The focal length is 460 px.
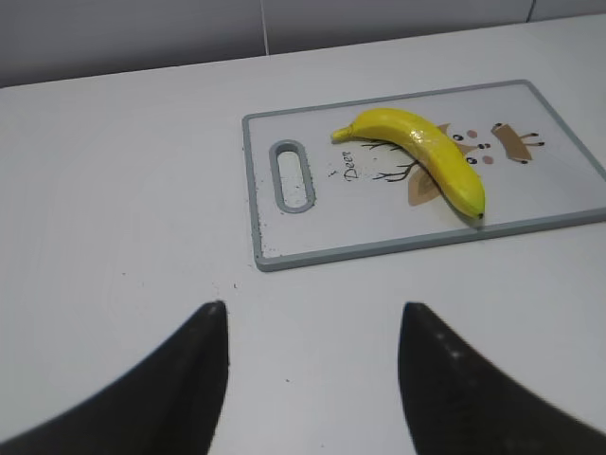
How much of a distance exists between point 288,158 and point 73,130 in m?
0.288

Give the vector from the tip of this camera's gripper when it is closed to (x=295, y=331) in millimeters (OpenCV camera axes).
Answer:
(-10, 66, 270)

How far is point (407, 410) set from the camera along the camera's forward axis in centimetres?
11.1

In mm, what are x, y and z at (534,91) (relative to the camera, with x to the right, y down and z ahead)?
(273, -146, 559)

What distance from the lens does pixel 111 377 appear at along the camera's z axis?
0.378 meters

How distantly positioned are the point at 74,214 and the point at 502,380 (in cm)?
50.4

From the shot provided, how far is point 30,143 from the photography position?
58.7 centimetres

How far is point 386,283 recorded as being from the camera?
1.353 ft

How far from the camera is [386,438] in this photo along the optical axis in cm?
33.1

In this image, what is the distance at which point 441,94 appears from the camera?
0.575 meters

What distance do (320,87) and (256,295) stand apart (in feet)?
1.031

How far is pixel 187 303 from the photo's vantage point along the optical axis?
16.39 inches

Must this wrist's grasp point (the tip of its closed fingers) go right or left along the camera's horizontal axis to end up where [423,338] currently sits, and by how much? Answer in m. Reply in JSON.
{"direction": "right", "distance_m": 0.023}

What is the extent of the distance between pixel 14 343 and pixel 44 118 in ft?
1.094

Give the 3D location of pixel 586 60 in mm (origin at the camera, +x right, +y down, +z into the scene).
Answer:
(359, -196, 598)

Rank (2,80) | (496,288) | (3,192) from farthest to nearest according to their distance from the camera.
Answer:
1. (2,80)
2. (3,192)
3. (496,288)

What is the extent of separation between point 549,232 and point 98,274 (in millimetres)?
425

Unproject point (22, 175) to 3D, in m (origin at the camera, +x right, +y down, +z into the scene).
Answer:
(-0.330, -0.044, 0.547)

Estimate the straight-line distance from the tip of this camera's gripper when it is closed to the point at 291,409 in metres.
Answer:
0.257

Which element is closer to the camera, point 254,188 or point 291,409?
point 291,409

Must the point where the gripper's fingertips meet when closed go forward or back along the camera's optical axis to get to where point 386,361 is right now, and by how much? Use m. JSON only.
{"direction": "forward", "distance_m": 0.246}

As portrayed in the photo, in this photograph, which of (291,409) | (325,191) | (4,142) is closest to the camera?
(291,409)

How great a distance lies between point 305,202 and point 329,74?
9.15 inches

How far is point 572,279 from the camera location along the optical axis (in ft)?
1.311

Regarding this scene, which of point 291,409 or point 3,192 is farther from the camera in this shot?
point 3,192

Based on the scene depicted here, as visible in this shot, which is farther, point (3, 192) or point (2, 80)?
point (2, 80)

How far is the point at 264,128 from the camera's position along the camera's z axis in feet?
1.844
